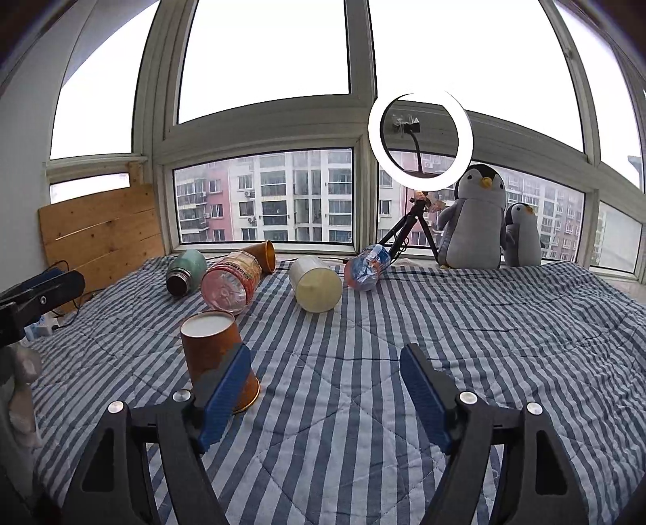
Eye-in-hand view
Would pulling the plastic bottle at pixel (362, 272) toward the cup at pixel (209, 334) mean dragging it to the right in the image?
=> no
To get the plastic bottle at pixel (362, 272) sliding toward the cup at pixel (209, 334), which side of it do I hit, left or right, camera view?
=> right
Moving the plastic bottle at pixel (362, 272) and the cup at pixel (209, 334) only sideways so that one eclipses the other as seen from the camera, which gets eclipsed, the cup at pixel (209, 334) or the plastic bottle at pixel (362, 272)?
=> the plastic bottle
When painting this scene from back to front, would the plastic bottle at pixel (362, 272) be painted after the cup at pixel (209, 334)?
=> no
